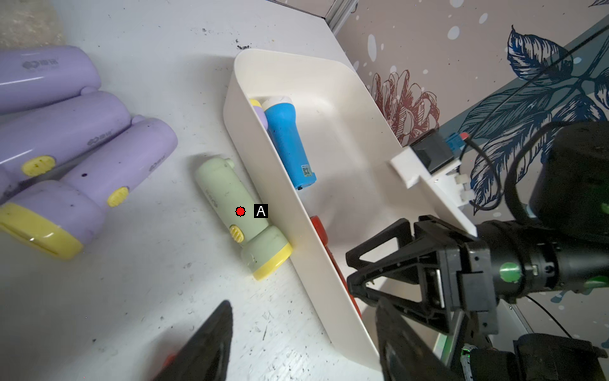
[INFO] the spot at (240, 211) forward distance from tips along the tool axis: 11.2 cm.
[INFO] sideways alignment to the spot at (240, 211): 6.0 cm left.
